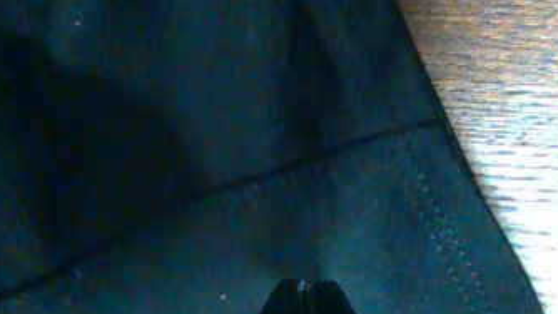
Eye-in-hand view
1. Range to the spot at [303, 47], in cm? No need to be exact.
About 10cm.
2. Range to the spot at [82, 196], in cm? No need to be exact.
About 12cm.
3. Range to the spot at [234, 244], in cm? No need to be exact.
About 11cm.
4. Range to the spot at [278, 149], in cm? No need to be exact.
About 10cm.
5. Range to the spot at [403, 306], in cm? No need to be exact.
About 11cm.
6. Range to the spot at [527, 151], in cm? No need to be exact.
About 9cm.
